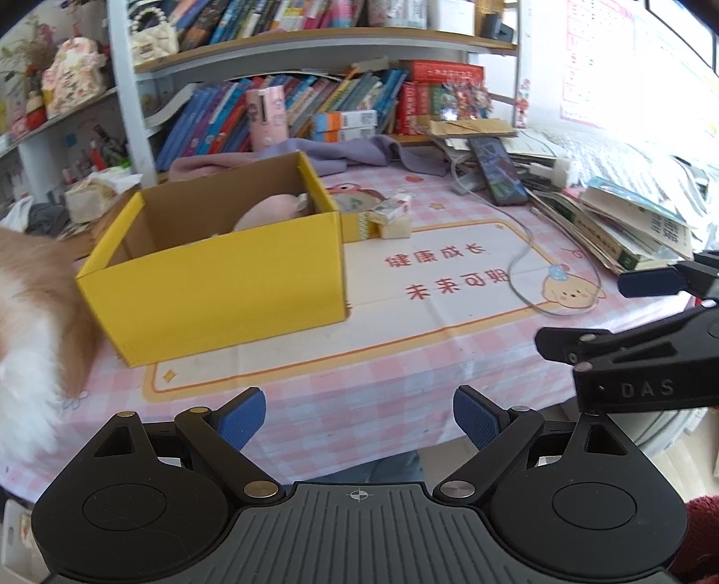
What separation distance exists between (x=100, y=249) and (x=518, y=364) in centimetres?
43.8

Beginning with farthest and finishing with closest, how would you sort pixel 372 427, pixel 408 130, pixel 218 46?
pixel 408 130 > pixel 218 46 > pixel 372 427

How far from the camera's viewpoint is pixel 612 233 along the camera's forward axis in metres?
0.385

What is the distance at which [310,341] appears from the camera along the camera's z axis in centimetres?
31.5

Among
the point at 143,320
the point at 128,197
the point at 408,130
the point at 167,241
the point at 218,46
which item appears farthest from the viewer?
the point at 408,130

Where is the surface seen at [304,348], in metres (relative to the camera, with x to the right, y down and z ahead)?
(-0.053, 0.036, 0.308)

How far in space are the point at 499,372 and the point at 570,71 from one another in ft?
4.411

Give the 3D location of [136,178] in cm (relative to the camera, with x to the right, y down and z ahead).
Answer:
(-44.8, -26.2, 52.0)

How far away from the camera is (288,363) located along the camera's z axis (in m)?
0.295

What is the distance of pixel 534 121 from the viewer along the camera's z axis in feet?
3.311

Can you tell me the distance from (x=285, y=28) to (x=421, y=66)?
361 mm

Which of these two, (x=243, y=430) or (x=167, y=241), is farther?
(x=167, y=241)

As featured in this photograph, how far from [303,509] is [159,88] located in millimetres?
1086

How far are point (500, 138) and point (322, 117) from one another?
389 millimetres

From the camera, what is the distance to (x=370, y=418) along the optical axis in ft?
1.011

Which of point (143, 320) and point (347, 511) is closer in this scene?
point (347, 511)

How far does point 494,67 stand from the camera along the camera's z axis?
0.830 meters

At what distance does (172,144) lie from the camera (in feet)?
2.162

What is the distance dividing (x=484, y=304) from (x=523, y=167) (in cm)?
39.1

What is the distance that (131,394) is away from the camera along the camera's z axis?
26.3cm

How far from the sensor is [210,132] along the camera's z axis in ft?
2.198

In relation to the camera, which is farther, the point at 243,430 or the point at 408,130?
the point at 408,130

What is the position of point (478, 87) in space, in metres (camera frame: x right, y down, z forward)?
(0.319, -0.607, 0.726)
